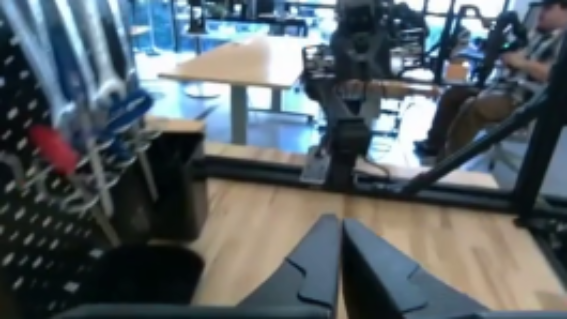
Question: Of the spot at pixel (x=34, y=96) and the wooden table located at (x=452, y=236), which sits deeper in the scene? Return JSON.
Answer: {"estimate": "wooden table located at (x=452, y=236)"}

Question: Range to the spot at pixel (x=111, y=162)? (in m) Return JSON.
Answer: {"estimate_m": 0.413}

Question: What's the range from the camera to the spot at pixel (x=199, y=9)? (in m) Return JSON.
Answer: {"estimate_m": 4.003}

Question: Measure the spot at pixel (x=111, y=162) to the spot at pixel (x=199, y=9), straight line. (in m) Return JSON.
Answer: {"estimate_m": 3.978}

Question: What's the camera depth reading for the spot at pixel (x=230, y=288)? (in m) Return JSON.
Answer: {"estimate_m": 0.536}

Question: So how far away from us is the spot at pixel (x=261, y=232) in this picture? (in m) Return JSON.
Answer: {"estimate_m": 0.659}

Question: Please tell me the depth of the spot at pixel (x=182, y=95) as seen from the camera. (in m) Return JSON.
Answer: {"estimate_m": 4.041}

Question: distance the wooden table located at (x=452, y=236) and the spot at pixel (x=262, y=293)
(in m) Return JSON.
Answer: {"estimate_m": 0.673}

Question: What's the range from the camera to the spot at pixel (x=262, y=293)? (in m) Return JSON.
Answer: {"estimate_m": 0.062}

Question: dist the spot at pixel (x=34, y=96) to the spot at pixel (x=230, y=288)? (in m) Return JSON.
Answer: {"estimate_m": 0.340}

